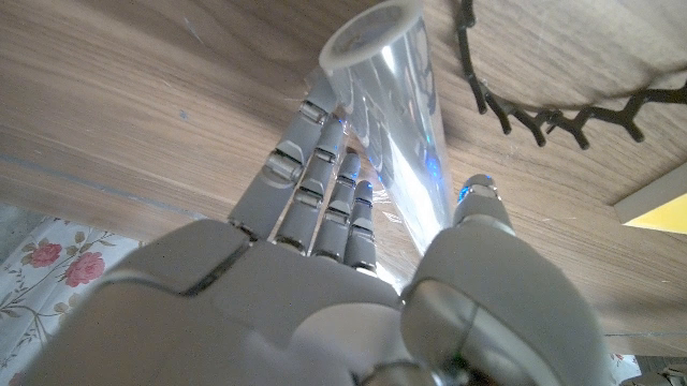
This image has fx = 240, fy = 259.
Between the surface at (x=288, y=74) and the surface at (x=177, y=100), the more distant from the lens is the surface at (x=177, y=100).
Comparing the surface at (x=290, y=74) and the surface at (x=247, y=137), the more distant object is the surface at (x=247, y=137).
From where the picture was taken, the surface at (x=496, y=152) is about 16.5 cm away.
